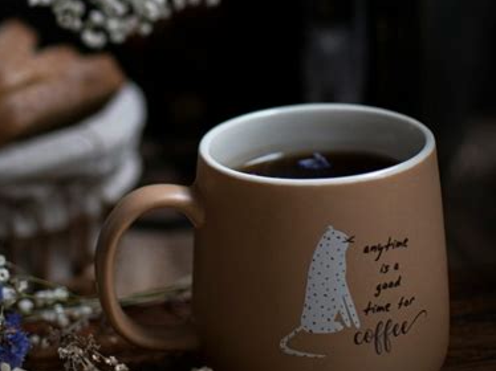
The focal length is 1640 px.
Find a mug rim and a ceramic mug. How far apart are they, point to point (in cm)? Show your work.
Mug rim: pixel (329, 180), depth ≈ 55.8 cm
Ceramic mug: pixel (307, 265), depth ≈ 56.0 cm
Offset across the image ≈ 3.0 cm
Depth offset = 56.0 - 55.8 = 0.2 cm
Straight-line distance = √(offset across the image² + depth offset²) = √(3.0² + 0.2²) = 3.0 cm
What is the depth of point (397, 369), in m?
0.575
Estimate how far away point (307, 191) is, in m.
0.558
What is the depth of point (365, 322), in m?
0.563
